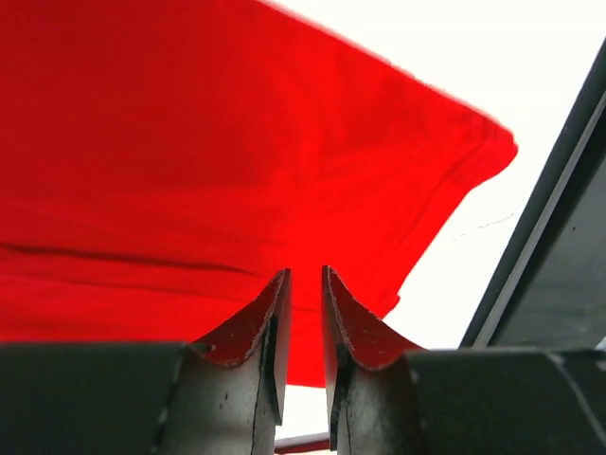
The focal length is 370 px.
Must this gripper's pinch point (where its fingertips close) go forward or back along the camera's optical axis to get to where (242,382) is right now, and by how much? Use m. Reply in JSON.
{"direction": "back", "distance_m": 0.104}

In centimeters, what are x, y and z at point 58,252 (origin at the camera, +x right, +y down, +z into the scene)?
(-12.7, 1.2, 18.7)

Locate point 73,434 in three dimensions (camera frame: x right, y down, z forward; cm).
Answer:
(-1.9, 1.6, 2.9)

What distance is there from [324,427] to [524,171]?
0.31 m

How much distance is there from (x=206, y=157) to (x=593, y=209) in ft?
0.80

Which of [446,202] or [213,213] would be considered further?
[446,202]

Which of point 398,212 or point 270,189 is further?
point 398,212

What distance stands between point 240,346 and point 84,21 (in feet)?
0.42

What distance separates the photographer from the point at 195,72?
14.5cm

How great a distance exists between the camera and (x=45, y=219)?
0.17m

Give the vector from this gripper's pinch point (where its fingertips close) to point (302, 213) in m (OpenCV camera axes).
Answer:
(-0.001, -0.027, 0.050)

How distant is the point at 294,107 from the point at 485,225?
147 millimetres

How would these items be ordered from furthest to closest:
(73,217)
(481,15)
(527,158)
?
(527,158) > (73,217) > (481,15)

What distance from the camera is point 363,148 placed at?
0.18 m

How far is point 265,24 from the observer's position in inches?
5.46

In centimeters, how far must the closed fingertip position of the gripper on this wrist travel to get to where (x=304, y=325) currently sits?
12.3

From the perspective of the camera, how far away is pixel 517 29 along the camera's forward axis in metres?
0.16

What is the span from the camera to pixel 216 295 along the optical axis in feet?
0.75

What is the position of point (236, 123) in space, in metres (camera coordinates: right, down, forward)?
(-0.031, -0.046, 0.161)

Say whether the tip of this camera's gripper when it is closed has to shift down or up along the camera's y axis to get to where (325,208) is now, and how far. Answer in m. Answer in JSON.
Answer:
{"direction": "up", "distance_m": 0.030}

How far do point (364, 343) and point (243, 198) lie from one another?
0.404 ft

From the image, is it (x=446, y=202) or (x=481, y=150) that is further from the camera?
(x=446, y=202)

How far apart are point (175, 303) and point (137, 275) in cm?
3.1

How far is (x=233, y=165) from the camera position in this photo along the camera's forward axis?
0.568ft

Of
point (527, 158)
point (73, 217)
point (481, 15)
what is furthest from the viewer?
point (527, 158)

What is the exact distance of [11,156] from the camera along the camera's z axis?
0.15 m

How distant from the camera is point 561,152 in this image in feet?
0.68
